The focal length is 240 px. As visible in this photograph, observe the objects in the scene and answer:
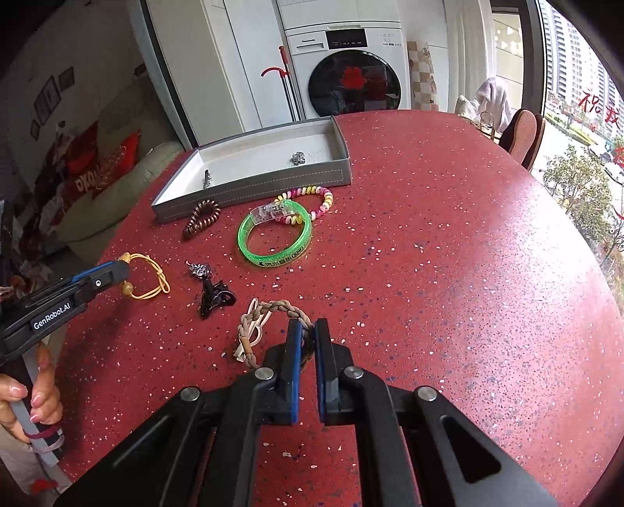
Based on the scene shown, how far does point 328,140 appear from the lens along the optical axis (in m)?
0.384

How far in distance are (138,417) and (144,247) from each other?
0.248 meters

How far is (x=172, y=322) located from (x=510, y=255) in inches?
13.33

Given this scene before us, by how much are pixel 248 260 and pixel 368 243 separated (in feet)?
0.386

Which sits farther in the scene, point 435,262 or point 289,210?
point 289,210

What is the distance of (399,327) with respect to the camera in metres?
0.161

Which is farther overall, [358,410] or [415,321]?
[415,321]

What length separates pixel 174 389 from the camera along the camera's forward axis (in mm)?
159

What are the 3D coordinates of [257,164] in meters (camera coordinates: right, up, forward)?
(-0.080, 0.170, 0.371)

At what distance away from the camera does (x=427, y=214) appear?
0.228 m

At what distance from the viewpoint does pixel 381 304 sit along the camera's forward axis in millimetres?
177

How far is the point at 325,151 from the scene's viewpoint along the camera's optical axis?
354 millimetres

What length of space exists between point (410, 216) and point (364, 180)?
0.086 metres

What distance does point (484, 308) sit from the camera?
150 millimetres

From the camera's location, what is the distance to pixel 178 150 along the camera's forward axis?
101.9 centimetres

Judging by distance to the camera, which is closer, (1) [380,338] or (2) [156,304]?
(1) [380,338]

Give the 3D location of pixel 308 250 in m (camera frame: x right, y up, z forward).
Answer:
(0.003, 0.015, 0.227)

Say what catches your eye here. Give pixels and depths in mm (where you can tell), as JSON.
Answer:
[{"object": "round red speckled worktop", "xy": [449, 254], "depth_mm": 190}, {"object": "wooden chair", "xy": [523, 133]}]
